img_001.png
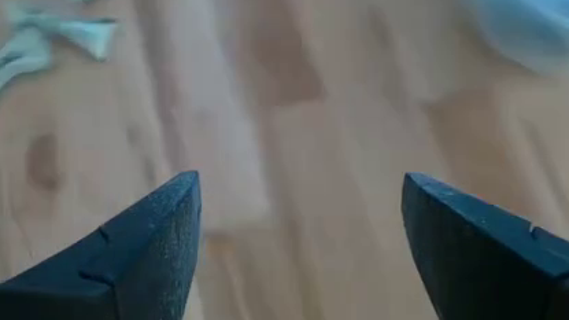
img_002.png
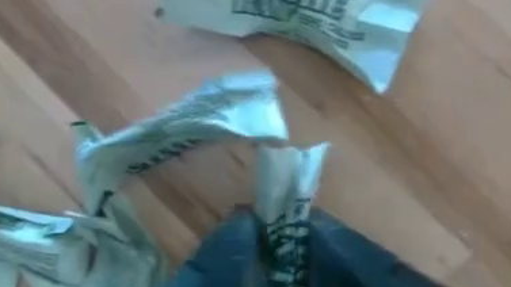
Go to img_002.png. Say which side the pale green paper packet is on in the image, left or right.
right
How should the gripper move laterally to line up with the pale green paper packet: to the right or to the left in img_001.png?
left
